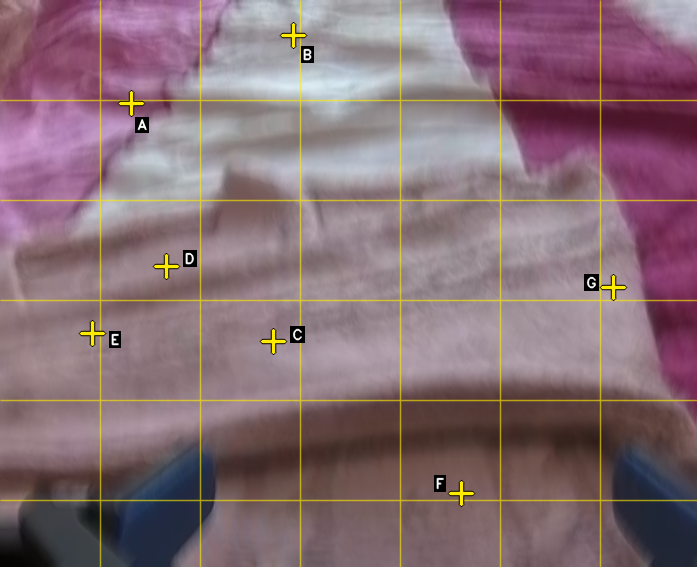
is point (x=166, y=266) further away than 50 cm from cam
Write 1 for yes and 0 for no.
0

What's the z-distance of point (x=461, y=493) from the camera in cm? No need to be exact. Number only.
17

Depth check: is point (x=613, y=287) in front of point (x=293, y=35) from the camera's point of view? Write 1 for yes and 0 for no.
1

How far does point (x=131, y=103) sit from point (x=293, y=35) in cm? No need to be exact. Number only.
20

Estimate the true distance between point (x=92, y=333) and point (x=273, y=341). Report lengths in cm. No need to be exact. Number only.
9

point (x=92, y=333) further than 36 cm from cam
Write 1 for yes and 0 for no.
0

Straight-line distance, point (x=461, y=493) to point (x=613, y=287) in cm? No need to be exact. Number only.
10

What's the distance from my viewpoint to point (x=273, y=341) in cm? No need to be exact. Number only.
25

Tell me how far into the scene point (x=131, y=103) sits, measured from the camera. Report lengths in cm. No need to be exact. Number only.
70

